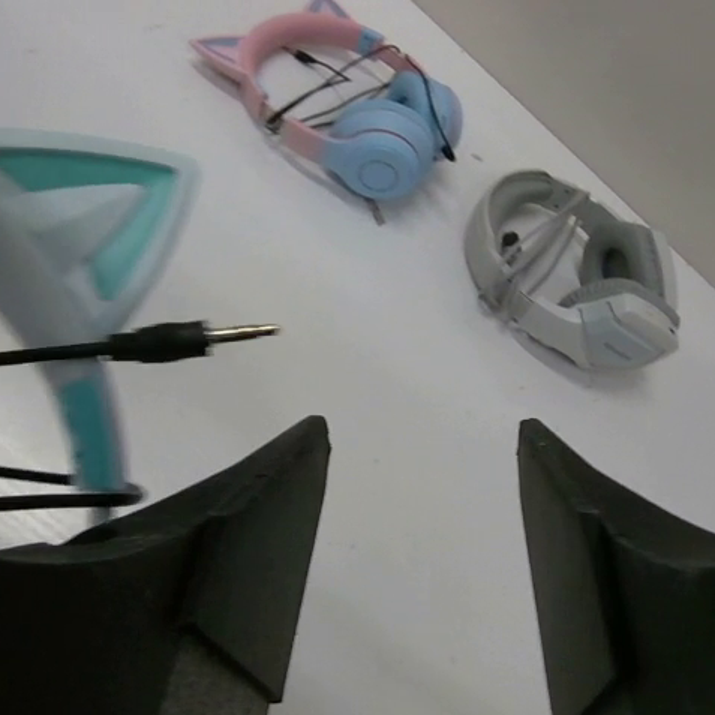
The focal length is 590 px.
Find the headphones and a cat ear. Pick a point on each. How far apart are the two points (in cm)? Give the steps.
Headphones: at (618, 321), depth ≈ 49.4 cm
Cat ear: at (218, 51), depth ≈ 48.5 cm
Offset in the image plane ≈ 40.2 cm
Depth offset = 49.4 − 48.5 = 0.9 cm
Total distance = √(offset in the image plane² + depth offset²) = √(40.2² + 0.9²) = 40.2 cm
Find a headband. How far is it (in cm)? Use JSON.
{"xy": [65, 221], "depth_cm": 12.2}
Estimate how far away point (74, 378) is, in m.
0.114
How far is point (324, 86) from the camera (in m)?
0.560
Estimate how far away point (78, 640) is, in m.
0.055
